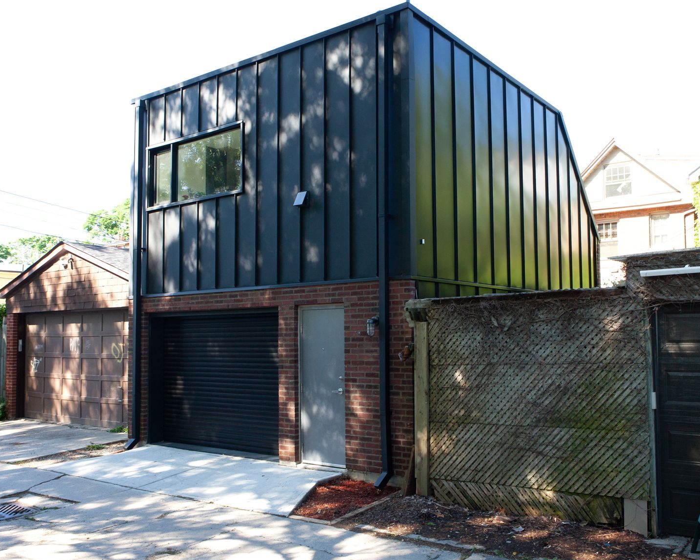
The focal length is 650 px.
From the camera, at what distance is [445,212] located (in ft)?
31.2

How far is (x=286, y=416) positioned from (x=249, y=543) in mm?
3127

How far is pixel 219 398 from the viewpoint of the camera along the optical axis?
11.0 meters

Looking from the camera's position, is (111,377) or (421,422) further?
(111,377)

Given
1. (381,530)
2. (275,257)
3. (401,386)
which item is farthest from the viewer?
(275,257)

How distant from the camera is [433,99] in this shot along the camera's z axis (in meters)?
9.37

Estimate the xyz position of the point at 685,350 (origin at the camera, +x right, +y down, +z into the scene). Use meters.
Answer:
(3.17, 0.66, 6.19)

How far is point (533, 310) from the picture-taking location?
714cm

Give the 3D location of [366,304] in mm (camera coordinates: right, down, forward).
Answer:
(218, 332, 8822)

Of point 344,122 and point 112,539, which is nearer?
point 112,539

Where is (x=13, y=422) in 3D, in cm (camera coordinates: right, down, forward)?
(-789, 334, 1524)

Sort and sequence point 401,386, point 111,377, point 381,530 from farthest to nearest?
point 111,377
point 401,386
point 381,530

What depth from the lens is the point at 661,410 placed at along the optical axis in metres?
6.27

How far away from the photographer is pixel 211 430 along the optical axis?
11001 millimetres

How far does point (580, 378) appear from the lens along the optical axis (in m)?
6.76

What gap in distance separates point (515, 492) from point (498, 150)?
621 centimetres

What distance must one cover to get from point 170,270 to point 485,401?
647 centimetres

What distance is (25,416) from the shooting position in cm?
1588

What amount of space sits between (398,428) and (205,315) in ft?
14.3

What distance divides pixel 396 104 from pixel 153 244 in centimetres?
549

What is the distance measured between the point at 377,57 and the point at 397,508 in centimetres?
585

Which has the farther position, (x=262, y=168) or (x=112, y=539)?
(x=262, y=168)

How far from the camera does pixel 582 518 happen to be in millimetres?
6640
